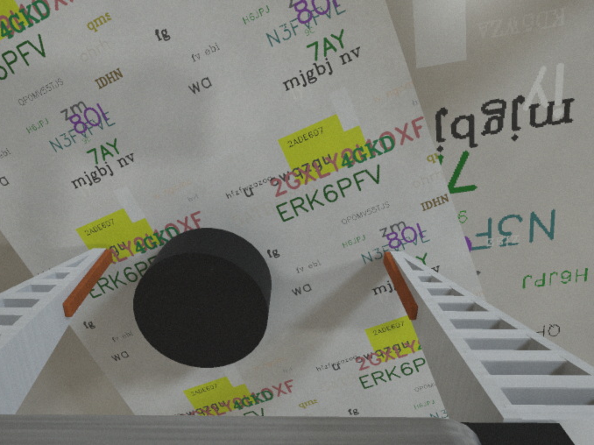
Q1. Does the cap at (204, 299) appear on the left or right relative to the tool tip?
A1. Left.

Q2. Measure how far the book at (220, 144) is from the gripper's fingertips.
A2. 4.3 centimetres.

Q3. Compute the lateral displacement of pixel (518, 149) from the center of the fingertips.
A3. 10.7 centimetres right.

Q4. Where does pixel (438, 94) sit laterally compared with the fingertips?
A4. 7.3 centimetres right.

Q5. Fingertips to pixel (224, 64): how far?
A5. 6.9 centimetres.

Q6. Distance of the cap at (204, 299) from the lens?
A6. 15.0 centimetres.

